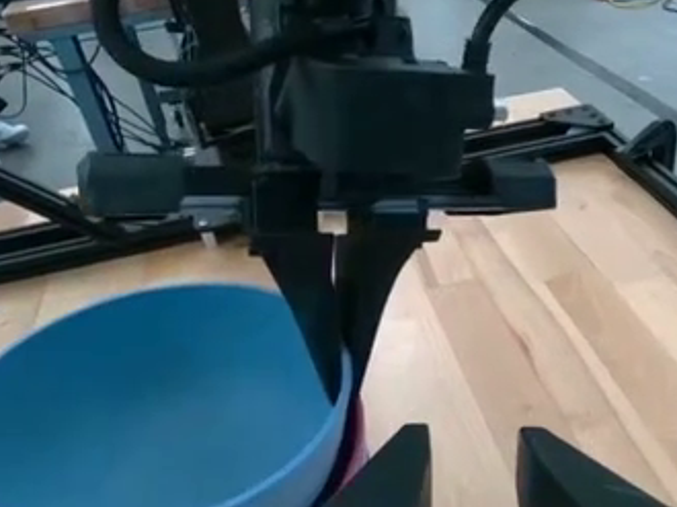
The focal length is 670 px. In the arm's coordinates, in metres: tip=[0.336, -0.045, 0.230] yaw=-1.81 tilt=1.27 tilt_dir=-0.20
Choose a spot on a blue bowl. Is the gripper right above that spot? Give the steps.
Blue bowl: pixel (136, 421)
Going straight down, the gripper lands: below the image
Offset right in the image ≈ -0.160 m
Offset up in the image ≈ 0.153 m
Image right, in the arm's axes = (cos(yaw), sin(yaw)) = (cos(-1.81), sin(-1.81)) = (-0.237, -0.972)
Image up, in the arm's axes = (-sin(yaw), cos(yaw)) = (0.972, -0.237)
Move = offset right × image right + offset up × image up = -0.160 × (-0.237, -0.972) + 0.153 × (0.972, -0.237) = (0.187, 0.119) m
Target = tip + move = (0.336, -0.045) + (0.187, 0.119) = (0.523, 0.074) m
Distance to move = √(0.187² + 0.119²) = 0.222 m
Lined up (within 0.02 m)? 0.222 ≥ 0.02, so no
